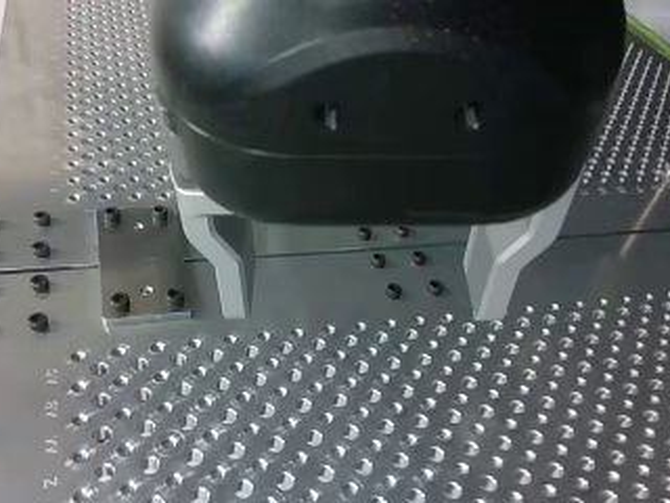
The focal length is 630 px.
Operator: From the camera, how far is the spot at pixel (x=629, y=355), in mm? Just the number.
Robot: 410
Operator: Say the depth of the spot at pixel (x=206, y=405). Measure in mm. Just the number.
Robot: 324
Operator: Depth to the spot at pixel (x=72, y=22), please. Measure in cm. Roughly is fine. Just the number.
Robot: 63
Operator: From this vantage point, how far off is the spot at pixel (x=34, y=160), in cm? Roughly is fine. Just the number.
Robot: 45
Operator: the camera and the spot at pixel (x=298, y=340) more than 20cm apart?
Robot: Yes.
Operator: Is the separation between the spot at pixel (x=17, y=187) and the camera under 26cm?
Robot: No.
